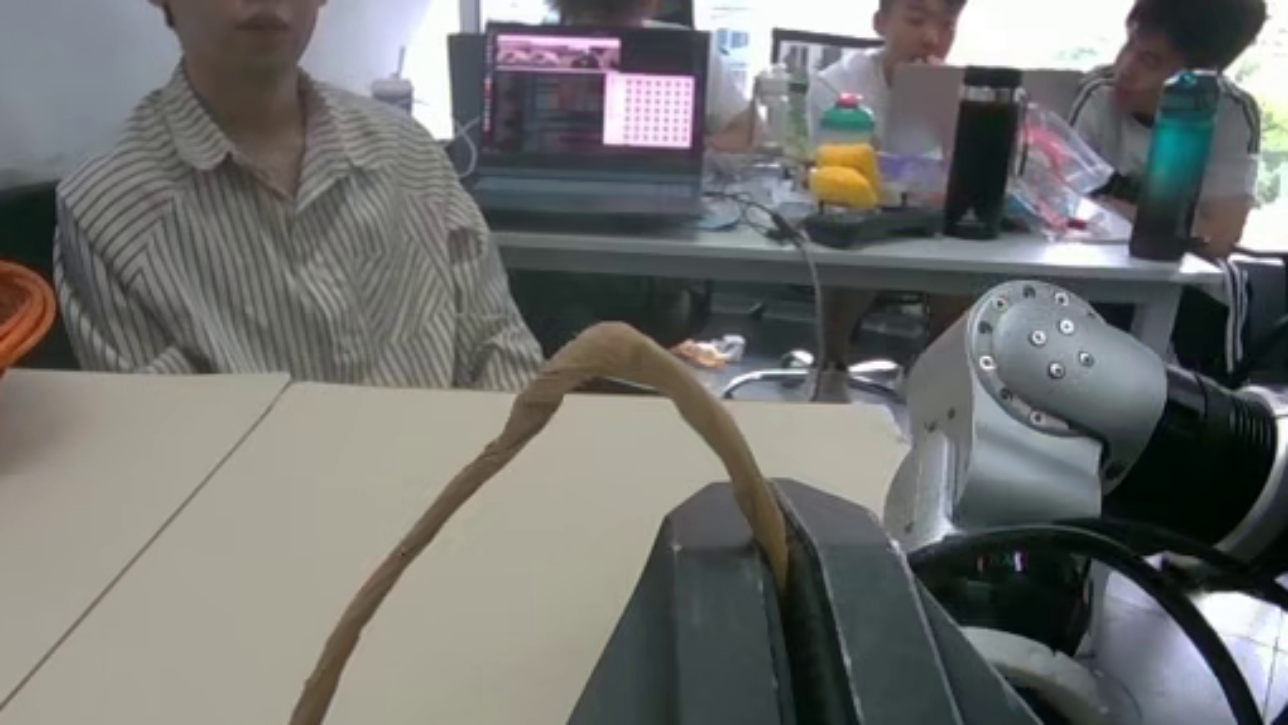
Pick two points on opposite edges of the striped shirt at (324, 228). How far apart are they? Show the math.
Actual size ~ 41.9 cm
Opposite edges: (58, 214), (489, 237)
Apparent size = sqrt((489 - 58)**2 + (237 - 214)**2) = 432 px
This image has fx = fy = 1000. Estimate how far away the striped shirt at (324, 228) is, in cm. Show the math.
Distance = focal length * actual size / apparent size = 1000 * 41.9 / 432 = 97.0 cm
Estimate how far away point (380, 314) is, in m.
1.01
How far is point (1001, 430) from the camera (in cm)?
33.0
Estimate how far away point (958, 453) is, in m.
0.33
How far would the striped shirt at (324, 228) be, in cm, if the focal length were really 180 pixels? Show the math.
Distance = focal length * actual size / apparent size = 180 * 41.9 / 432 = 17.5 cm
